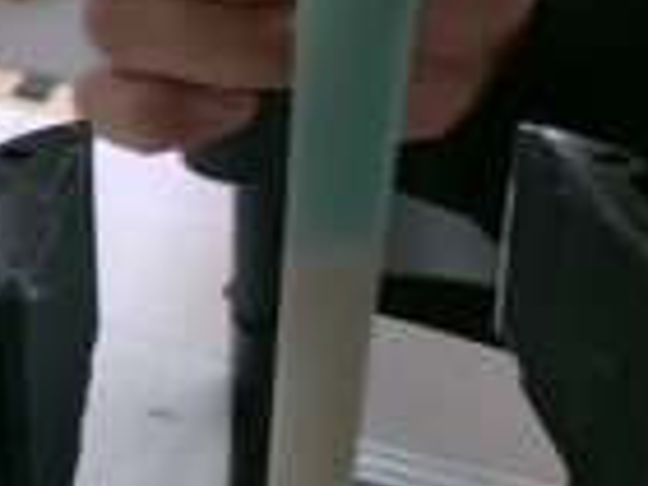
Can you tell me whether the surface at (330,303) or the surface at (252,53) is closer to the camera? The surface at (330,303).
What distance separates the surface at (594,159) from the camera? Give it in m. 0.104 m.
The surface at (483,363) is how far from the camera? Give it in m. 0.430 m.
Find the distance between the surface at (594,159) and the surface at (196,307). Give it in m. 0.315 m.
The surface at (196,307) — depth? Give it in m. 0.406 m.
From this vantage point, how far off is the surface at (590,446)? Give it in m. 0.094 m.
Estimate the distance from the camera to the surface at (367,20). Give it in m. 0.090 m.
